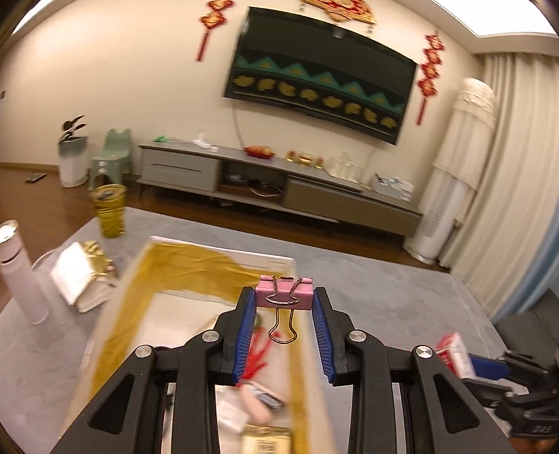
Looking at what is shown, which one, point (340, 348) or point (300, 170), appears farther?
point (300, 170)

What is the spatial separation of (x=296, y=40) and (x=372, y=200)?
123.4 cm

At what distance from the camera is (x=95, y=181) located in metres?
1.31

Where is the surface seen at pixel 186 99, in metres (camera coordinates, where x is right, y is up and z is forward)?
(-0.677, 0.936, 1.380)

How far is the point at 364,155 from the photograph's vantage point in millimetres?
1641

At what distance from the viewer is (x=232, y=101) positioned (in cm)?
142.4

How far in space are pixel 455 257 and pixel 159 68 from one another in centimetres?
285.8

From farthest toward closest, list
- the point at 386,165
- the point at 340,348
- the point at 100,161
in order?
the point at 386,165
the point at 100,161
the point at 340,348

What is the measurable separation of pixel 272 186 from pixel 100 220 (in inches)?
51.85

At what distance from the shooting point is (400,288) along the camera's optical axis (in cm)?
51.4

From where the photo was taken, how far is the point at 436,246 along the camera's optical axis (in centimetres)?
157.3

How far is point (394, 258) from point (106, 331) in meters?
1.78

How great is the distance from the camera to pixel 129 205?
134.1 centimetres

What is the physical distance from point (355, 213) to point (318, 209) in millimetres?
270

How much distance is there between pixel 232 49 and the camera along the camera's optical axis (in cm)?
122.9

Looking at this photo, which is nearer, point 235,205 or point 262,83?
point 262,83

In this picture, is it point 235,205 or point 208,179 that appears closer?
point 208,179

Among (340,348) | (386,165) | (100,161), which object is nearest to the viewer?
(340,348)

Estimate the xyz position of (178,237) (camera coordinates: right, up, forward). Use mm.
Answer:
(-230, -23, 484)

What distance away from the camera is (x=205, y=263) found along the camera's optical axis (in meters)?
0.31

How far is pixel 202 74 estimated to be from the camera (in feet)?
4.26

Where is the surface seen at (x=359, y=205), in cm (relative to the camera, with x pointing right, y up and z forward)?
(54.0, 14.5, 146.9)

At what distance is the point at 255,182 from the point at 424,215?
4.436ft
